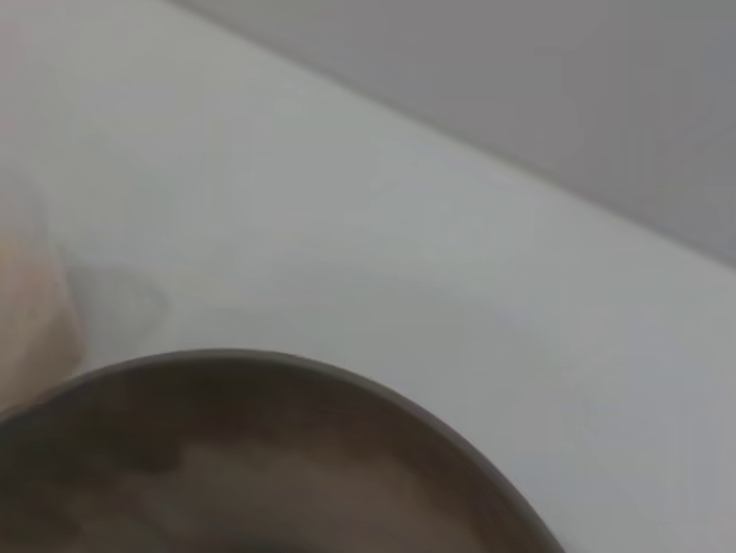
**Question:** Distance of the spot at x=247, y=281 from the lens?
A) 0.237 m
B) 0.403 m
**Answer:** B)

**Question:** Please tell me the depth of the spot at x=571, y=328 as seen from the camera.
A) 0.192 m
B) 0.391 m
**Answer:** B)

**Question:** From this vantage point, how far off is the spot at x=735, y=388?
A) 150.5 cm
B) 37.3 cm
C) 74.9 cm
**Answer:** B)

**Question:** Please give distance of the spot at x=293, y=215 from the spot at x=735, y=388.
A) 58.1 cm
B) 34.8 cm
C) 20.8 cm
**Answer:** C)

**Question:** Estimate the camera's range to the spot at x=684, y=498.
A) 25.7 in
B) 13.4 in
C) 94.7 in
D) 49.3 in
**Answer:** B)

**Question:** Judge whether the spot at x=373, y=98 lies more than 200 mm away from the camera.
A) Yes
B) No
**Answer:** A)

